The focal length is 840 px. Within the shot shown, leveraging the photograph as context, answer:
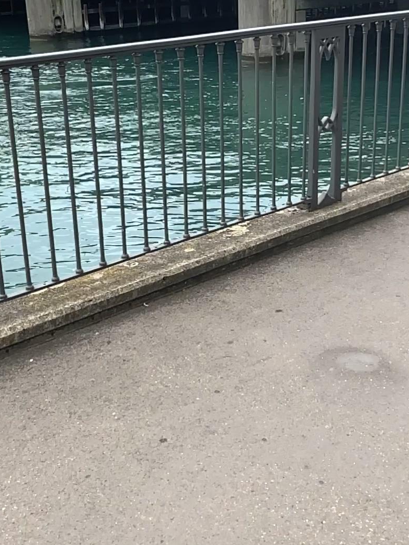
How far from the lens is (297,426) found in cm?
282

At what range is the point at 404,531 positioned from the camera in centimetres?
230

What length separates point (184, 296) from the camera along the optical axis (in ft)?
12.7

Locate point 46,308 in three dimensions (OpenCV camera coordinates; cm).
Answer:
(-67, 15, 361)

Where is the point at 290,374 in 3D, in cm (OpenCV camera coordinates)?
(32, 39, 315)

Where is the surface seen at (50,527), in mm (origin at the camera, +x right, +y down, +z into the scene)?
(-429, 714, 2364)

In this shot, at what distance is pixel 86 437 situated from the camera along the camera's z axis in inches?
110

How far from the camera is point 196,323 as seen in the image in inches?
141

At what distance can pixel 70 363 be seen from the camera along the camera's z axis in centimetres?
329

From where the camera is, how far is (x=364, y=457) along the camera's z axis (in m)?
2.63

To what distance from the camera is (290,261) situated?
4262mm

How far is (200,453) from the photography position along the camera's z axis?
2.68m
